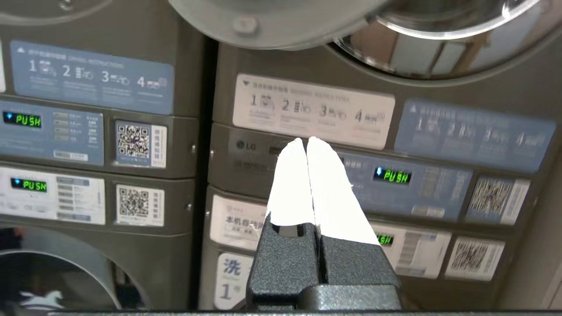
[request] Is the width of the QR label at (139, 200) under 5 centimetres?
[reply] No
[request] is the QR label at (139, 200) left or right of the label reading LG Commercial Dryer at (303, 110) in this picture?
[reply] Left
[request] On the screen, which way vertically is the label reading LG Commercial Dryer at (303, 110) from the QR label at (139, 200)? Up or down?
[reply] Up
